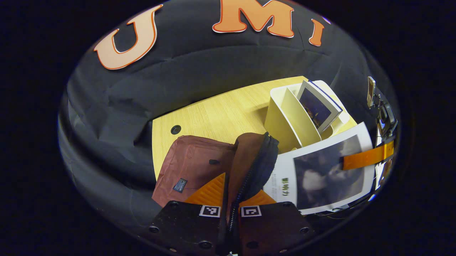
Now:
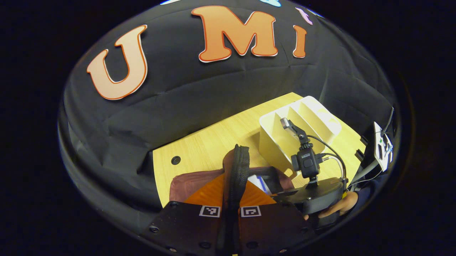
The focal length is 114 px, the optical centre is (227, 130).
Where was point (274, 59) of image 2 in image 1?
[289, 41]
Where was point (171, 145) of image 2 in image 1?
[172, 114]
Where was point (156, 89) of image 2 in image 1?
[163, 55]
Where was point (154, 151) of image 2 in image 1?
[153, 120]
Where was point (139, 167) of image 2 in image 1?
[137, 138]
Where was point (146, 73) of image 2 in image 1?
[154, 41]
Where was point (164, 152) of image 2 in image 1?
[164, 121]
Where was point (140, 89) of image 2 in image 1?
[146, 56]
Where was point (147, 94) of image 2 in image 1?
[152, 60]
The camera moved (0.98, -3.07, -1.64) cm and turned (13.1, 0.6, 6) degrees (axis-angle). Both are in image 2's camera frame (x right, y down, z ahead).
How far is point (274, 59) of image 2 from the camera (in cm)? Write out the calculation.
In image 1: (289, 41)
Lens distortion: too large to triangulate
Depth by eye ≈ 44.3 cm
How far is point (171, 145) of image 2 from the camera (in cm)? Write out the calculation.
In image 1: (172, 114)
Lens distortion: too large to triangulate
Depth by eye ≈ 58.0 cm
